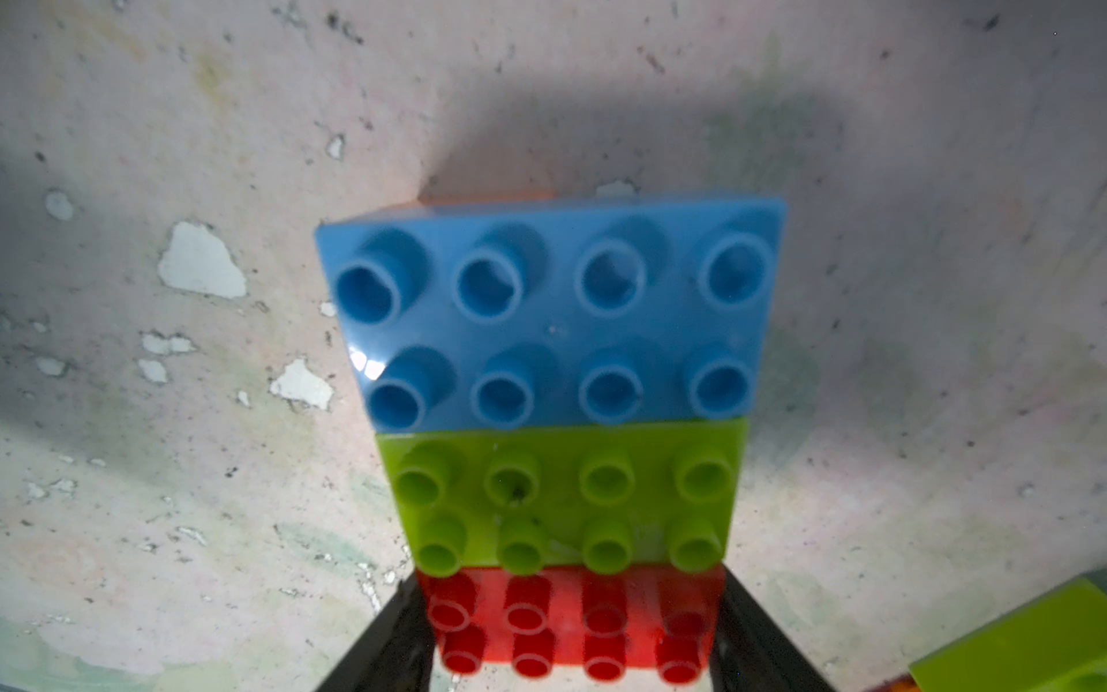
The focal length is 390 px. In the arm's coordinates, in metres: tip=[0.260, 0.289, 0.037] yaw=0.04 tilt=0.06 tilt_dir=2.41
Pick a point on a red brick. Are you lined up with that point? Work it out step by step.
Red brick: pixel (574, 628)
Where the gripper would land: (561, 579)
Error right in the picture ≈ 0.003 m
Error up in the picture ≈ 0.004 m
Picture right, in the arm's axes = (cos(yaw), sin(yaw)) = (cos(0.04), sin(0.04)) = (0.999, 0.040)
Picture up, in the arm's axes = (-sin(yaw), cos(yaw)) = (-0.040, 0.999)
Move = error right · picture right + error up · picture up = 0.003 · (0.999, 0.040) + 0.004 · (-0.040, 0.999) = (0.003, 0.004) m
Goal = tip + move = (0.260, 0.289) + (0.003, 0.004) = (0.263, 0.293) m
Length of the move = √(0.003² + 0.004²) = 0.005 m
Lined up (within 0.02 m)? 0.005 < 0.02, so yes
